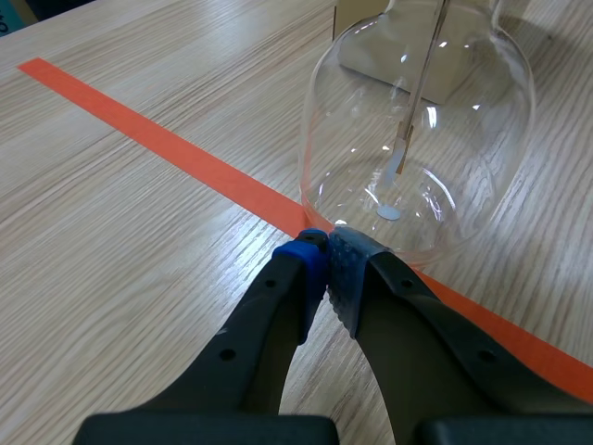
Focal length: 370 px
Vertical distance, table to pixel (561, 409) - 92 mm
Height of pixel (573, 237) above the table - 0 mm
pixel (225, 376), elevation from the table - 88 mm
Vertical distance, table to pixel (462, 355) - 86 mm
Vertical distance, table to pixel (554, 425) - 102 mm
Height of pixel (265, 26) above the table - 0 mm
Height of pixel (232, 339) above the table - 83 mm
